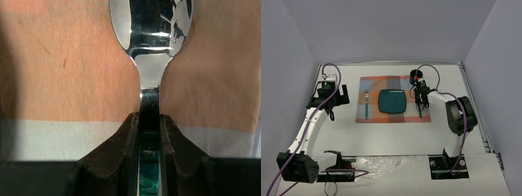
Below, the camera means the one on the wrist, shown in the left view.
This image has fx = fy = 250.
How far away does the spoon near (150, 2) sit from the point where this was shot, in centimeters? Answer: 11.5 centimeters
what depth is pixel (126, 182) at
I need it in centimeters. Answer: 8.4 centimeters
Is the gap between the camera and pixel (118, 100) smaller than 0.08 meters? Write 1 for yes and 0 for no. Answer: 0
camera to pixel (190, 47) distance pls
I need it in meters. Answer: 0.138 meters
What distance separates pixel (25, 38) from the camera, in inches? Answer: 5.6 inches
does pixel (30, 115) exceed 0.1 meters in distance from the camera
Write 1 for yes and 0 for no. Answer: 1
